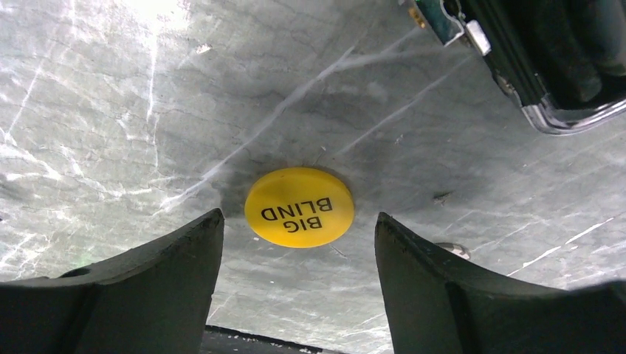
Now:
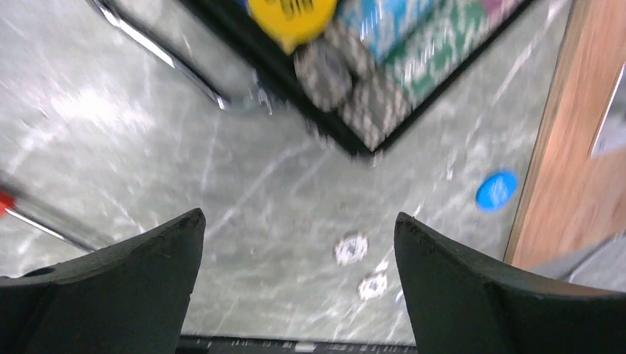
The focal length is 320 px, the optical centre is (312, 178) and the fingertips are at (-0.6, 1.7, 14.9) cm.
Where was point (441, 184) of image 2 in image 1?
out of view
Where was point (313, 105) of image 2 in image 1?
out of view
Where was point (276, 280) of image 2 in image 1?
[296, 281]
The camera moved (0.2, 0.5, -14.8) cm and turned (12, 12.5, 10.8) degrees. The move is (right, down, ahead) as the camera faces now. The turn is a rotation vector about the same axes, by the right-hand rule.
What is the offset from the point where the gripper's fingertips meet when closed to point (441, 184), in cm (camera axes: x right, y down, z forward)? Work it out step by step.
Match in image 1: out of view, so can't triangulate
Depth ≈ 32.5 cm
Right of the camera = (x - centre x) × depth / focal length = (441 - 312) × 32.5 / 320 = 13.1 cm
Down from the camera = (y - centre y) × depth / focal length = (184 - 178) × 32.5 / 320 = 0.6 cm
Offset = (right, down, depth) - fingertips = (13.1, 0.6, 32.5) - (-0.6, 1.7, 14.9) = (13.7, -1.1, 17.6) cm
Would closing now pinch that exact spot? no
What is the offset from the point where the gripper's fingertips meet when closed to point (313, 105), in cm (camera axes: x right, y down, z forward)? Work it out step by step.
Match in image 1: out of view, so can't triangulate
Depth ≈ 19.9 cm
Right of the camera = (x - centre x) × depth / focal length = (313 - 312) × 19.9 / 320 = 0.1 cm
Down from the camera = (y - centre y) × depth / focal length = (105 - 178) × 19.9 / 320 = -4.5 cm
Offset = (right, down, depth) - fingertips = (0.1, -4.5, 19.9) - (-0.6, 1.7, 14.9) = (0.7, -6.2, 5.0) cm
Would closing now pinch that exact spot? no
